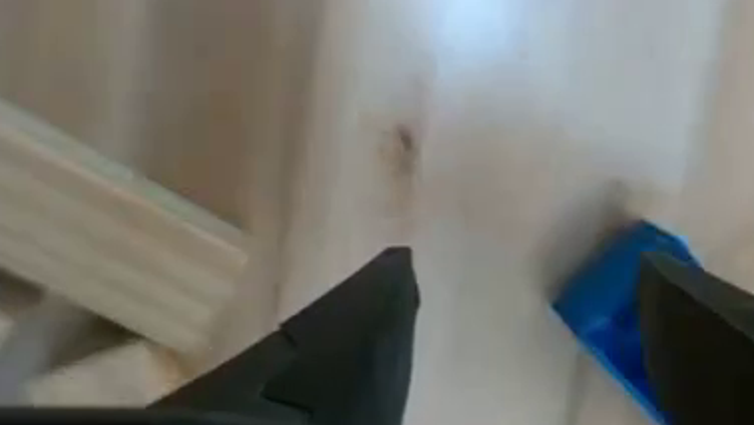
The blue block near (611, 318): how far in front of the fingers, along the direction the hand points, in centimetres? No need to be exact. The blue block near (611, 318) lies ahead of the gripper tips, along the gripper axis, by 3 cm.
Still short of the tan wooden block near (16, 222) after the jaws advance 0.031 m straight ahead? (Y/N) N.
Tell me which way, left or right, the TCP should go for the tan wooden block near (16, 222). Horizontally, the tan wooden block near (16, 222) is offset from the gripper to the left.
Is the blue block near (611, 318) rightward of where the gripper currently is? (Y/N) Y.
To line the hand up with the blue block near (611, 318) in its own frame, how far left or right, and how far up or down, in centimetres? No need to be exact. The in-plane displacement from the gripper axis to the blue block near (611, 318) amounts to 2 cm to the right and 3 cm down.
